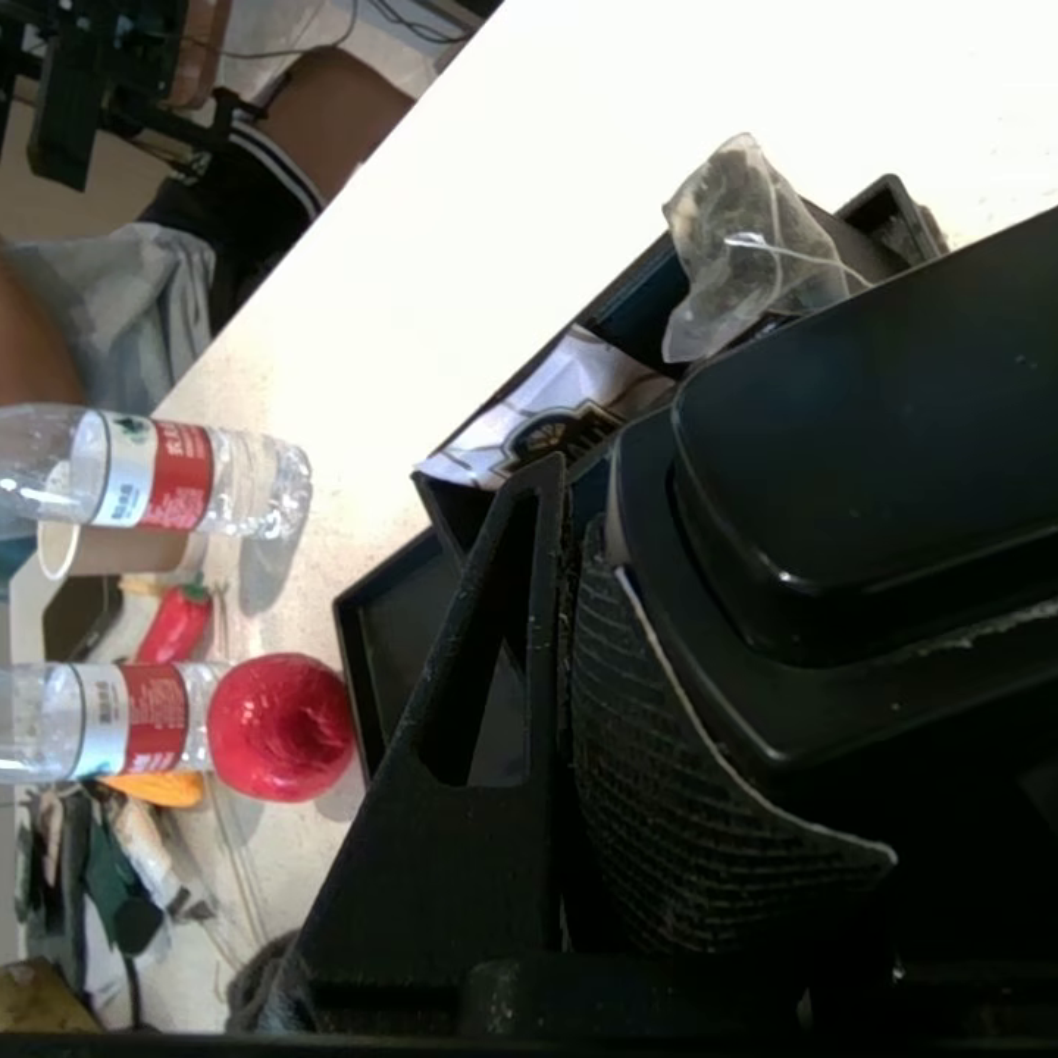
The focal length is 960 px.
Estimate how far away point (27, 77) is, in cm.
125.2
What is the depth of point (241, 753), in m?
0.481
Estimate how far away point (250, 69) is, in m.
1.114
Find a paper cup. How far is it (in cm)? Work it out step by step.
Position in the image: (80, 548)
Endpoints: (37, 551), (203, 551)
Apparent size = 203 - 37 = 166 px
Physical size ≈ 10.8 cm
Depth = focal length · physical size / apparent size = 960 · 10.8 / 166 = 62.5 cm
